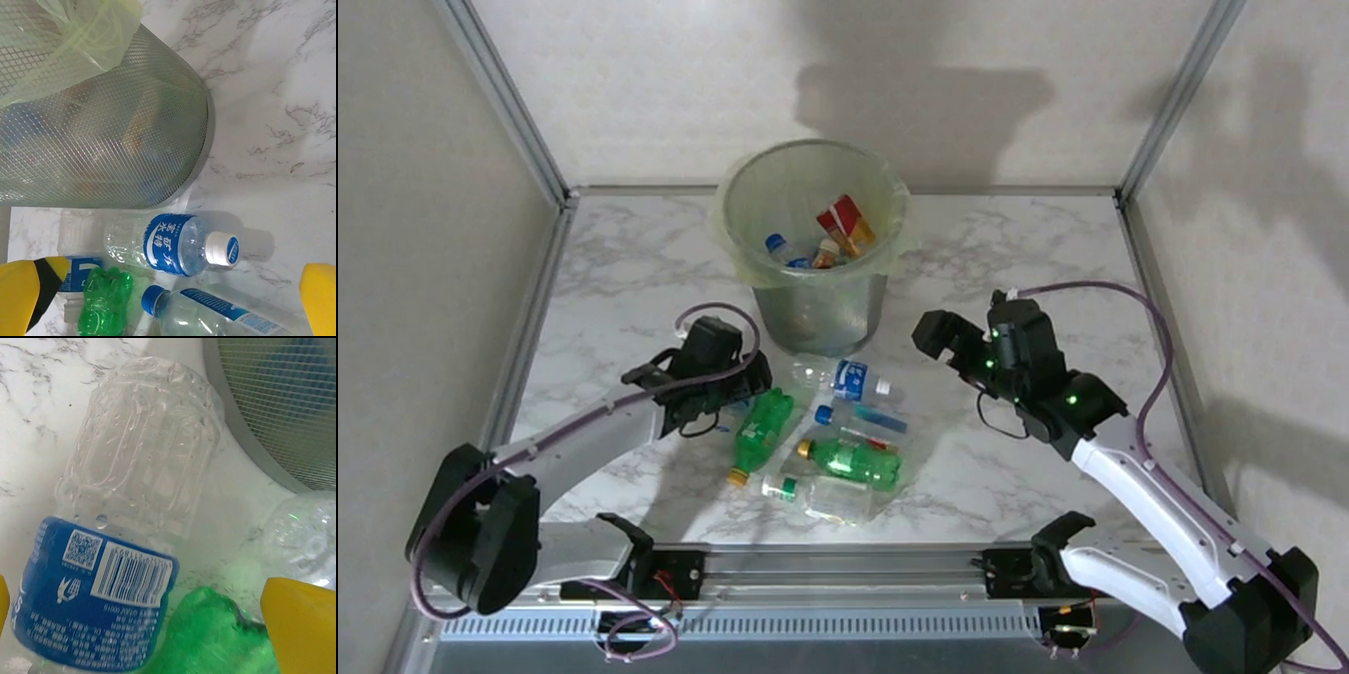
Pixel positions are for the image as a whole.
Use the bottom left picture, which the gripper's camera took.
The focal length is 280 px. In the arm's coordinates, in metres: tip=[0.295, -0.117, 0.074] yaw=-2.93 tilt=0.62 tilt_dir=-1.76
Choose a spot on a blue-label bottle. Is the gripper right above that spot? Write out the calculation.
Blue-label bottle: at (119, 549)
Spot straight below the gripper: (134, 589)
Offset right in the image ≈ -0.006 m
Offset up in the image ≈ 0.015 m
Image right, in the arm's axes = (cos(yaw), sin(yaw)) = (cos(-2.93), sin(-2.93)) = (-0.978, -0.210)
Image up, in the arm's axes = (-sin(yaw), cos(yaw)) = (0.210, -0.978)
Move = offset right × image right + offset up × image up = -0.006 × (-0.978, -0.210) + 0.015 × (0.210, -0.978) = (0.009, -0.013) m
New position = tip + move = (0.295, -0.117) + (0.009, -0.013) = (0.304, -0.130) m
Distance to move = √(0.009² + (-0.013)²) = 0.016 m
Lined up (within 0.02 m)? 0.016 < 0.02, so yes
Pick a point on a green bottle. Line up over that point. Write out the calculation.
Green bottle: at (210, 635)
Spot straight below the gripper: (134, 589)
Offset right in the image ≈ 0.038 m
Offset up in the image ≈ -0.026 m
Image right, in the arm's axes = (cos(yaw), sin(yaw)) = (cos(-2.93), sin(-2.93)) = (-0.978, -0.210)
Image up, in the arm's axes = (-sin(yaw), cos(yaw)) = (0.210, -0.978)
Move = offset right × image right + offset up × image up = 0.038 × (-0.978, -0.210) + (-0.026) × (0.210, -0.978) = (-0.043, 0.017) m
New position = tip + move = (0.295, -0.117) + (-0.043, 0.017) = (0.252, -0.100) m
Distance to move = √((-0.043)² + 0.017²) = 0.046 m
Lined up before the move (within 0.02 m)? 0.046 ≥ 0.02, so no
